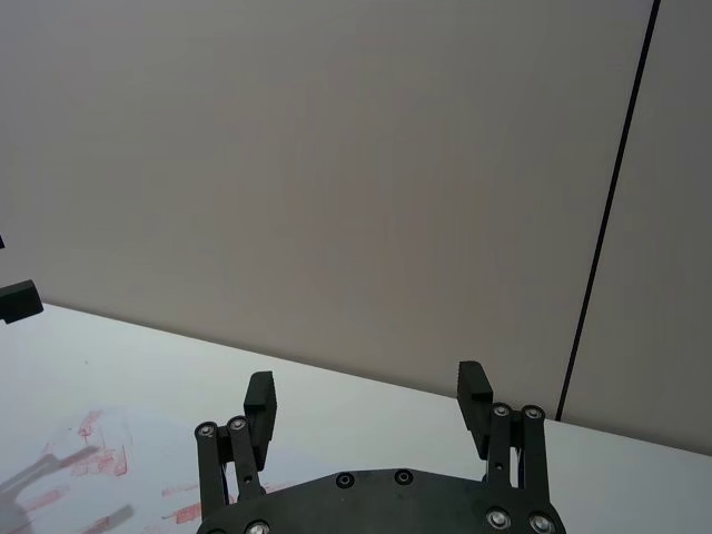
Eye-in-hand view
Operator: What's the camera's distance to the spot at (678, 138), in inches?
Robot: 14.4
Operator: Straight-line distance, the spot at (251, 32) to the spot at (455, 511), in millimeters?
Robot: 493
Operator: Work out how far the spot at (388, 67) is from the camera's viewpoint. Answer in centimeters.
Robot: 42.6
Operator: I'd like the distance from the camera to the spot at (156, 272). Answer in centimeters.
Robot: 57.6
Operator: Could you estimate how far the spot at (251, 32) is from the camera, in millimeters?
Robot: 460
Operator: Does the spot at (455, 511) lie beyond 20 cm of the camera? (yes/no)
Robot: no
